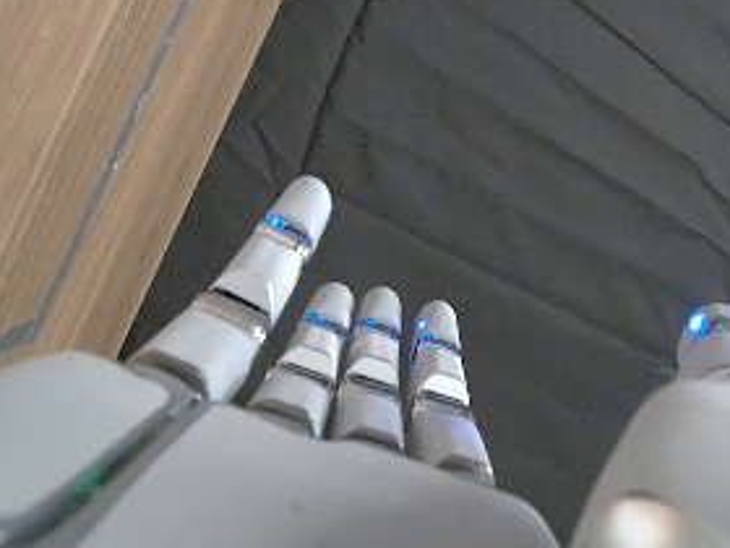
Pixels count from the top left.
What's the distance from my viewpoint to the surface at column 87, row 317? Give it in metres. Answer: I'd say 0.539 metres.
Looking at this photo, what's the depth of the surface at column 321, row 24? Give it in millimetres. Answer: The camera is 756 millimetres from the surface at column 321, row 24.
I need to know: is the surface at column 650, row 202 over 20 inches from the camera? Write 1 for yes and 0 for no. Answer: 1
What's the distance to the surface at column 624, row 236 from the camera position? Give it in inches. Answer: 34.0 inches, roughly.
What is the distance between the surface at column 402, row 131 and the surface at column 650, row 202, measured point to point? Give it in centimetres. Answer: Looks like 40.8 centimetres.
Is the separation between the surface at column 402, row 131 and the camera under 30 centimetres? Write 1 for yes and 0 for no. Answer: 0
